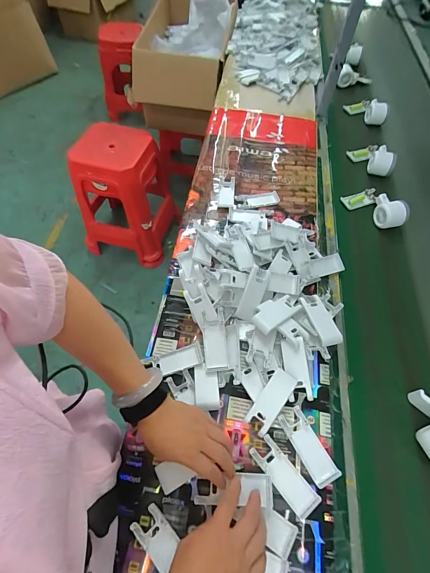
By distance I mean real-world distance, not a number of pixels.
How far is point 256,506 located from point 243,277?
13.90 inches

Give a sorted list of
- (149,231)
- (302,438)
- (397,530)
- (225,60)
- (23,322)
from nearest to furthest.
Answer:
(23,322)
(302,438)
(397,530)
(225,60)
(149,231)

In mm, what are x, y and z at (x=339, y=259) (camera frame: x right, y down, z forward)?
(263, -56, 633)

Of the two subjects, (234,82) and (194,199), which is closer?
(194,199)

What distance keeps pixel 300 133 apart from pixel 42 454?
934 mm

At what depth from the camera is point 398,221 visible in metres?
0.679

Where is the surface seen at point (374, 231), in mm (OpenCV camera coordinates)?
(370, -128, 696)

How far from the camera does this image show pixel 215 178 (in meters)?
0.759

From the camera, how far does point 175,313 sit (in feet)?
1.886

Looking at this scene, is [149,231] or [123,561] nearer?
[123,561]

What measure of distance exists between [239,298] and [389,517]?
1.935 ft

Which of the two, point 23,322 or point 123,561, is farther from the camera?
point 123,561

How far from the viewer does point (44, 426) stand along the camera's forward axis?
211mm

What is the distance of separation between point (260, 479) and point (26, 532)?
33.2cm

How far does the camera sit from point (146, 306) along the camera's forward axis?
54.78 inches

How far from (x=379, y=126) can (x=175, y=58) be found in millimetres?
796

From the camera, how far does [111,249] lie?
151.3 centimetres

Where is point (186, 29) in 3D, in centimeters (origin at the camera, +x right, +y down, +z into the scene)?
(-11.7, -105.8, 123.5)

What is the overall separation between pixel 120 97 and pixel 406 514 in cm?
256.8

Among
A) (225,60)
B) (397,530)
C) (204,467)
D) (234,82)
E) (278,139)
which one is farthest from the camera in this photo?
(225,60)

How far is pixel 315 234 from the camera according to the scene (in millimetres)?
671

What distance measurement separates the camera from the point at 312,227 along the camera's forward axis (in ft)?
2.234

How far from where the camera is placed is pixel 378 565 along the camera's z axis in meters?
0.616
